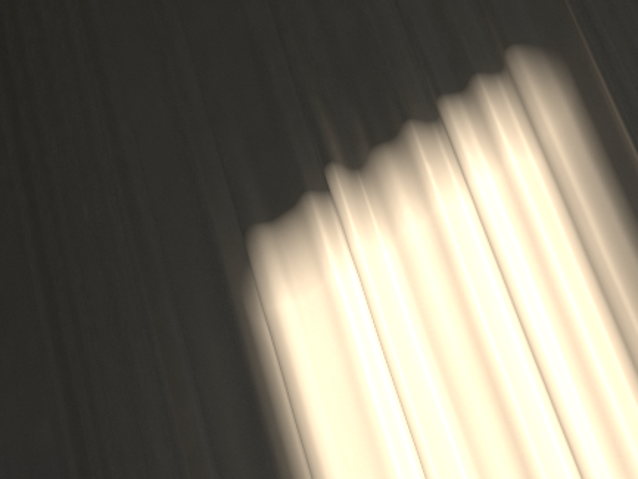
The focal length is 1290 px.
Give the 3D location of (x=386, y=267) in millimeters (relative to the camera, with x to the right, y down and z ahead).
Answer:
(305, 130, 5960)

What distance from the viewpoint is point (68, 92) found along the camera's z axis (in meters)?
7.70

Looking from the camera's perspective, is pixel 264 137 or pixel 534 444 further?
pixel 264 137

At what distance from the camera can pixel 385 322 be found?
5.78 meters

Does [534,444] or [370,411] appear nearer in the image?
[534,444]

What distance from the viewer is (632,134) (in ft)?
17.1

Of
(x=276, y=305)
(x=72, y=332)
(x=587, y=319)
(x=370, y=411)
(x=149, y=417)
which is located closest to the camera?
(x=587, y=319)

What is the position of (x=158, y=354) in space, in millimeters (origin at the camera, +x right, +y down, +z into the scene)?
(-839, 600, 6694)

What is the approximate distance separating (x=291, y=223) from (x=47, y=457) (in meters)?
2.06

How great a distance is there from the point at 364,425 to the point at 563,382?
3.28 feet

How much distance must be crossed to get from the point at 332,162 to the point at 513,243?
3.49 ft

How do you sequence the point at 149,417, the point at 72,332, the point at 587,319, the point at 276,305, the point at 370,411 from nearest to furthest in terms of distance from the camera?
the point at 587,319, the point at 370,411, the point at 276,305, the point at 149,417, the point at 72,332

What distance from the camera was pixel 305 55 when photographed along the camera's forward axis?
6487mm

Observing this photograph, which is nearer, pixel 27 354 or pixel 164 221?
pixel 164 221

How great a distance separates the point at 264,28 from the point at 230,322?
1.54 metres

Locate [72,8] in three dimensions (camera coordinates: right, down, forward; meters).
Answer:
(-1.51, -1.42, 7.91)

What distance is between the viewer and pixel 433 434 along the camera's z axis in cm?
555

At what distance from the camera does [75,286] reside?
24.1 feet

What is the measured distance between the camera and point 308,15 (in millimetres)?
6619

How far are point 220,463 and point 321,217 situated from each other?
1294 millimetres

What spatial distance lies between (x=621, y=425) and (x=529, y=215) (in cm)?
97

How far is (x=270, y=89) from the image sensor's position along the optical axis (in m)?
6.60

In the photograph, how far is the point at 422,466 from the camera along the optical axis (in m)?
5.50
